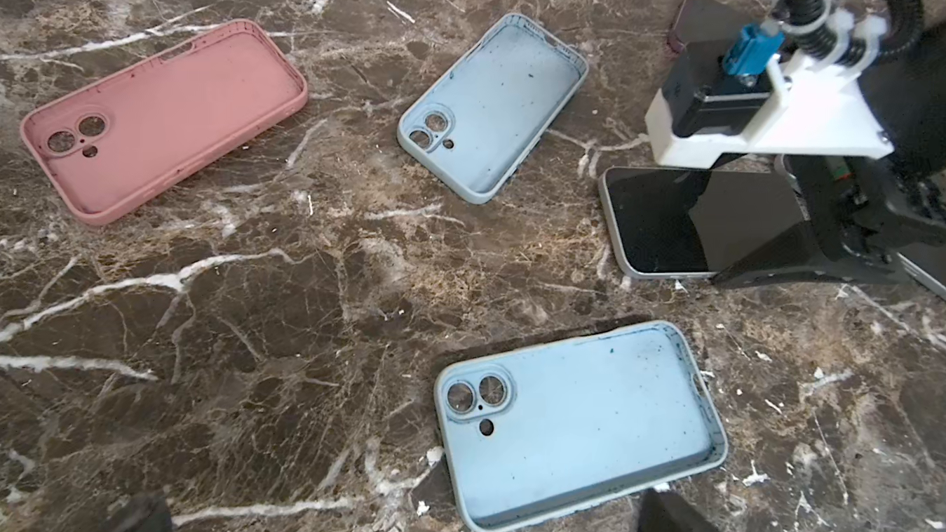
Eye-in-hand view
For a robot that picked up the pink case @ (181, 107), which way would it carry it to reach the phone @ (686, 221), left or right in the frame?
(A) right
(B) left
(A) right
Using the phone @ (686, 221) as the origin, is the pink case @ (181, 107) up or down along the image's vertical axis?
(A) down
(B) up
(B) up
